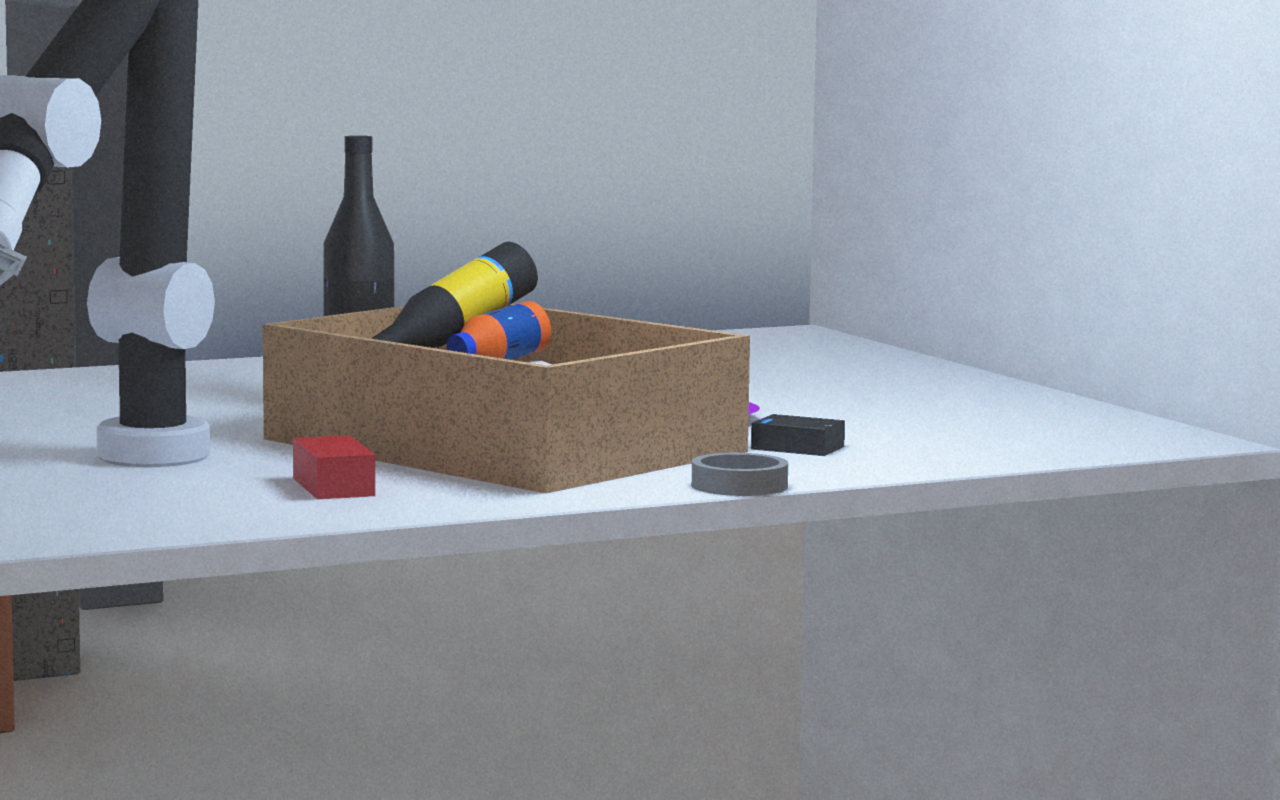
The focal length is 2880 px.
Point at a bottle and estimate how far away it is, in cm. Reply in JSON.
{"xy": [504, 332], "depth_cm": 294.3}
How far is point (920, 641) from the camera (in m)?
3.663
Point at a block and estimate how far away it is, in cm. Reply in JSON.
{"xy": [334, 467], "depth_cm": 267.5}
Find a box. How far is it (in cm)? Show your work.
Location: (798, 434)
Edges: (751, 431), (844, 439)
Apparent span = √((844 − 751)² + (439 − 431)²) = 93 px
Real span ≈ 9.5 cm
Distance = focal length × real span ÷ apparent span = 2880 × 9.5 ÷ 93 = 294.2 cm
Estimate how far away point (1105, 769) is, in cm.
331.1
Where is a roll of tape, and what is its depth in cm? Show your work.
Location: (739, 474)
Edges: (691, 474), (787, 474)
Apparent span = 787 − 691 = 96 px
Real span ≈ 9.1 cm
Distance = focal length × real span ÷ apparent span = 2880 × 9.1 ÷ 96 = 273.0 cm
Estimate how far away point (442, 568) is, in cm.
558.9
